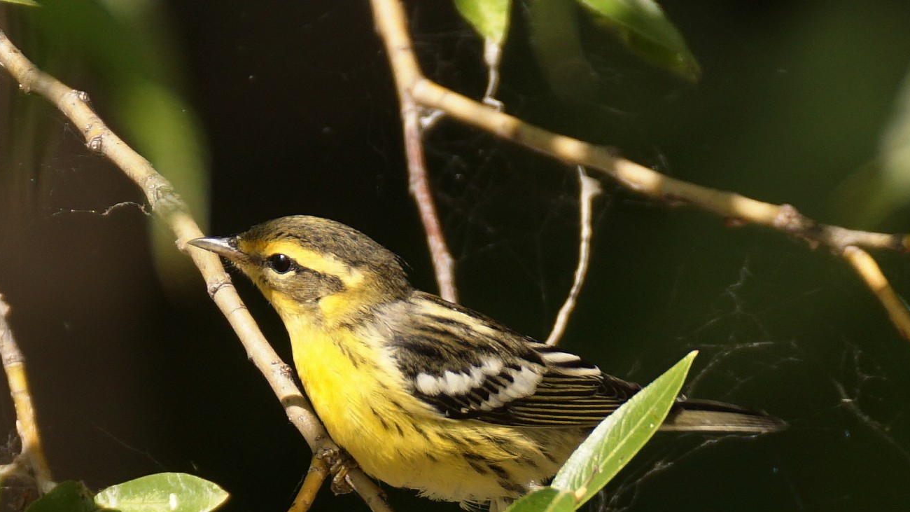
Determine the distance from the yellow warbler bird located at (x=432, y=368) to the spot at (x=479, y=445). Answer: 0.7 in.
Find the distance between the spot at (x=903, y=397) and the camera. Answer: 12.2 in.
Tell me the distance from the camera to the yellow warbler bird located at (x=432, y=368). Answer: 9.5 in.
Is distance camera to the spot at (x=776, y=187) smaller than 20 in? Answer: Yes.
